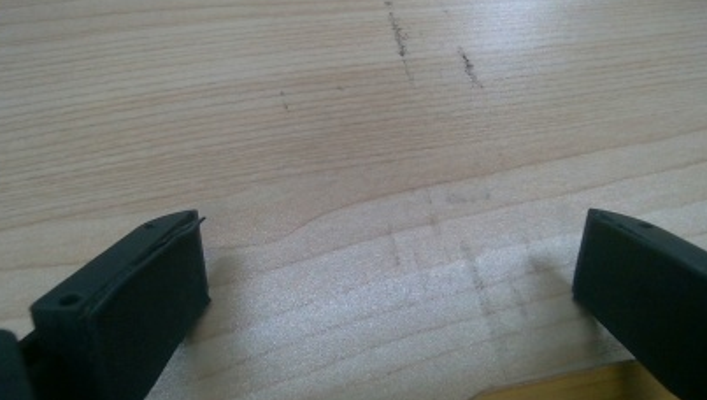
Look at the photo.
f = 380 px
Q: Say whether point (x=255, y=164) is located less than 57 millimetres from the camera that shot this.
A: no
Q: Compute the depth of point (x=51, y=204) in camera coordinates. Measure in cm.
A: 10.7
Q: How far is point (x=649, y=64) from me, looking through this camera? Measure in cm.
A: 13.3
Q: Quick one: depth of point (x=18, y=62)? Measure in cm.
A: 13.1
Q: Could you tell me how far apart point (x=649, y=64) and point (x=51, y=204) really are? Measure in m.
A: 0.198
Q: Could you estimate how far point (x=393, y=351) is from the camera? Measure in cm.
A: 9.2
